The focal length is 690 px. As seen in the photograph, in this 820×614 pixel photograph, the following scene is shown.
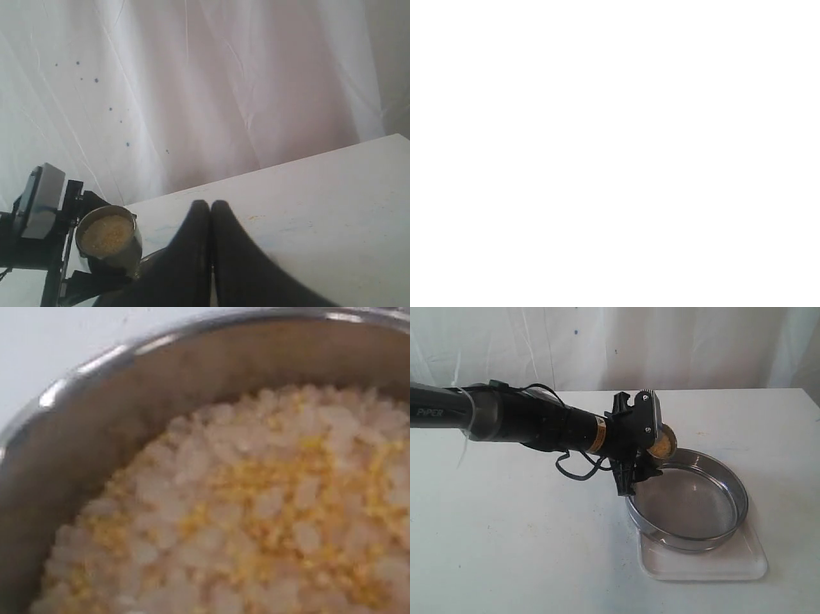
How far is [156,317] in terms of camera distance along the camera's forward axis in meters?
0.338

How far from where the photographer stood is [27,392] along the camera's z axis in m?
0.393

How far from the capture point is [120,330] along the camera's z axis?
13.93 inches

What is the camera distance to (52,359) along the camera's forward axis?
387 mm
